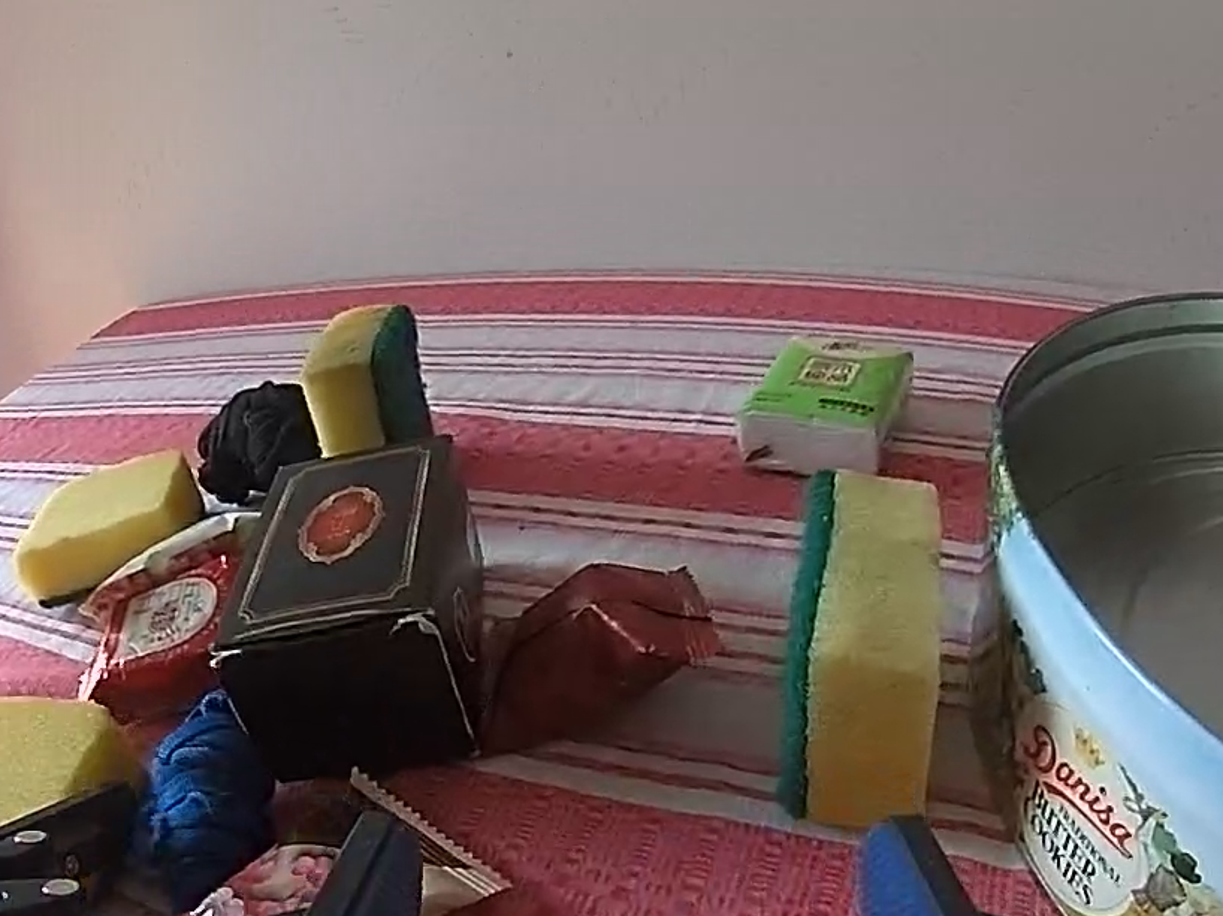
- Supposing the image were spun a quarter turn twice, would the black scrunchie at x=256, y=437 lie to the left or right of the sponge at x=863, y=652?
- right
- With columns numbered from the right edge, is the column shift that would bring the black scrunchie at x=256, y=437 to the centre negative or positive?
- negative
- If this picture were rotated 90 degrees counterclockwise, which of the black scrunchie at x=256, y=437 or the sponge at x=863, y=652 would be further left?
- the black scrunchie
